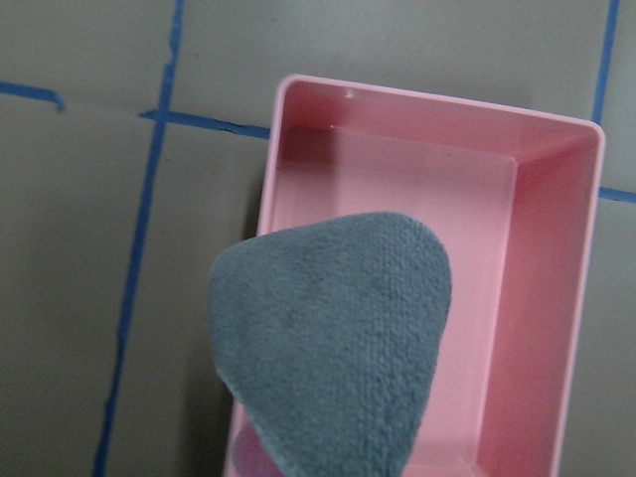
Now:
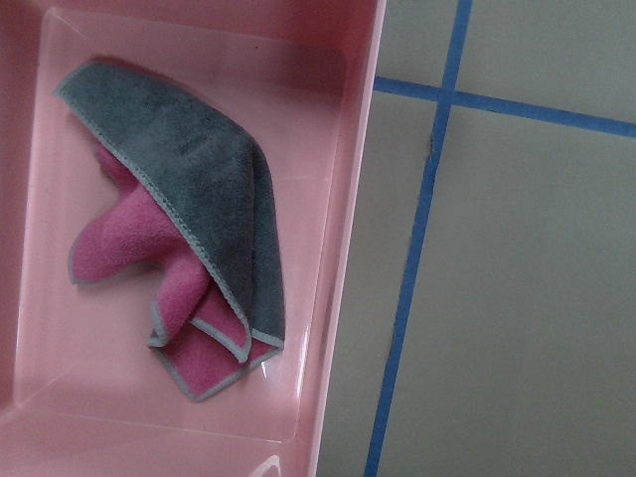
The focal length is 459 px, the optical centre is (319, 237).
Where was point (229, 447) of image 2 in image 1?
[431, 476]
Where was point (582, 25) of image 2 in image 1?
out of view
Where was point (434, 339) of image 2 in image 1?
[579, 375]
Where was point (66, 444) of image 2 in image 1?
out of view
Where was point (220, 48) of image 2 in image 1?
[420, 155]
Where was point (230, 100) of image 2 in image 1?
[427, 195]
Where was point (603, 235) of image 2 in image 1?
out of view
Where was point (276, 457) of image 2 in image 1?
out of view
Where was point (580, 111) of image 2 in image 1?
out of view
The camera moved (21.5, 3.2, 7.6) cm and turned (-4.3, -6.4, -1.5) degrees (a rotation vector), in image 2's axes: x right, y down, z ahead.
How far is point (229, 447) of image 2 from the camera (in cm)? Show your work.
In image 1: (431, 476)
Lens distortion: small
Corrected for the turn = (431, 476) rotated by (4.3, 6.4, 1.5) degrees = (476, 444)
Disparity in x = 476 − 229 = 247 px
Pixels from centre = 476 − 319 = 157 px
Depth = (focal length × move right − pixels from centre × move ahead) ÷ disparity = (459 × 21.5 − 157 × 7.6) ÷ 247 = (9868.5 − 1193.2) ÷ 247 = 8675.3 ÷ 247 = 35.1 cm
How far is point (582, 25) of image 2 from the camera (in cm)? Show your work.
In image 1: out of view, so can't triangulate
Depth ≈ 33.5 cm
